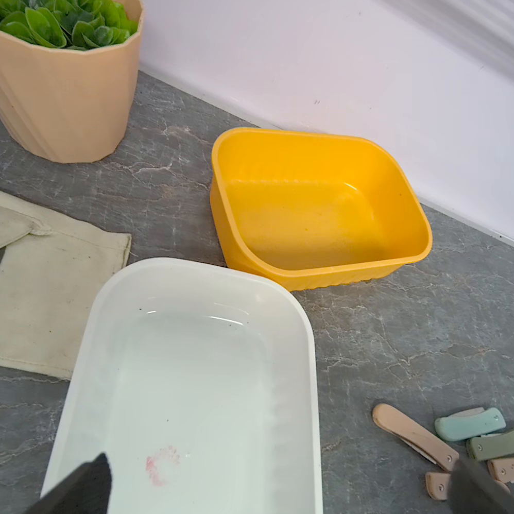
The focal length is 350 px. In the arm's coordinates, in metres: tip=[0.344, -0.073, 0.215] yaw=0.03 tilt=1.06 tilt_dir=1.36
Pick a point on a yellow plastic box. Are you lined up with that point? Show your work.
Yellow plastic box: pixel (317, 209)
Going straight down, the gripper lands at: (163, 499)
Error right in the picture ≈ 0.145 m
Error up in the picture ≈ 0.299 m
Picture right, in the arm's axes = (cos(yaw), sin(yaw)) = (cos(0.03), sin(0.03)) = (1.000, 0.030)
Picture up, in the arm's axes = (-sin(yaw), cos(yaw)) = (-0.030, 1.000)
Move = error right × picture right + error up × picture up = 0.145 × (1.000, 0.030) + 0.299 × (-0.030, 1.000) = (0.136, 0.303) m
Goal = tip + move = (0.344, -0.073) + (0.136, 0.303) = (0.480, 0.230) m
Length of the move = √(0.136² + 0.303²) = 0.332 m
Lined up (within 0.02 m)? 0.332 ≥ 0.02, so no
